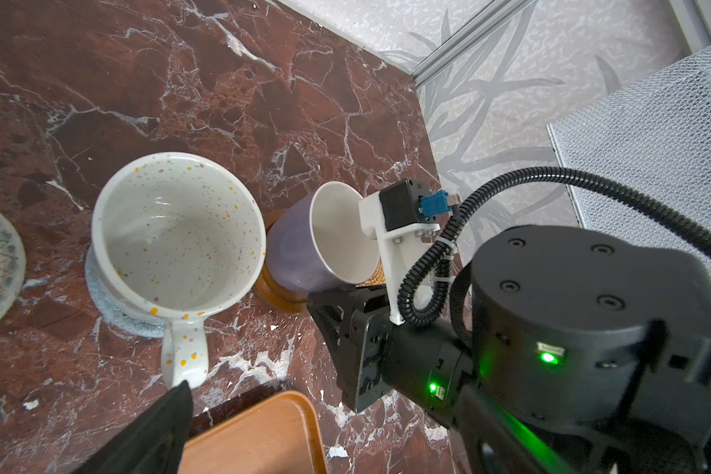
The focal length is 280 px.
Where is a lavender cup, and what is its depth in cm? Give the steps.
Position in the image: (307, 251)
Edges: (303, 198), (332, 288)
Span in the image = sqrt((332 - 303)^2 + (288 - 198)^2) = 95 px
Physical span ≈ 7.4 cm
Distance from the camera = focal length * physical span / span in the image = 280 * 7.4 / 95 = 21.8 cm
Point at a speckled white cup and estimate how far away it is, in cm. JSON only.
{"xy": [179, 227], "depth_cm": 23.7}
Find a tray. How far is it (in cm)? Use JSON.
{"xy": [260, 451], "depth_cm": 24.5}
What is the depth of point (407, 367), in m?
0.177
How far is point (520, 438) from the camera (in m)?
0.068
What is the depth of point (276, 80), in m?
0.362
